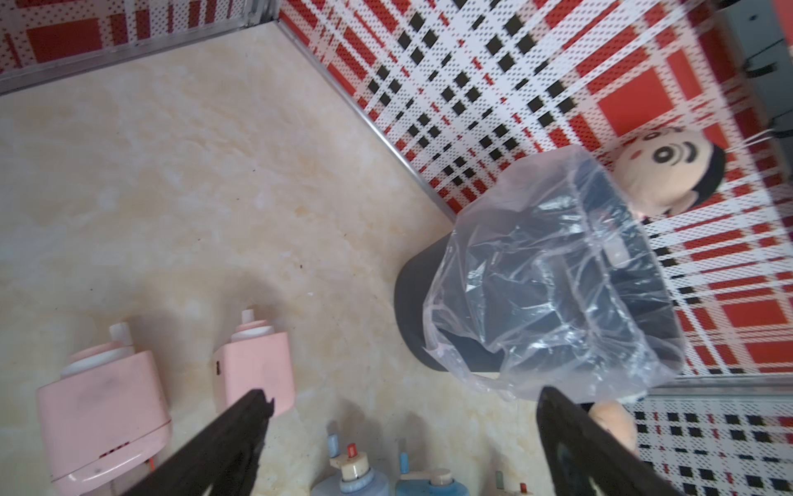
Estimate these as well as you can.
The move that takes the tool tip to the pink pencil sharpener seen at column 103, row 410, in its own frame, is 19 cm left, 8 cm down and 5 cm forward.
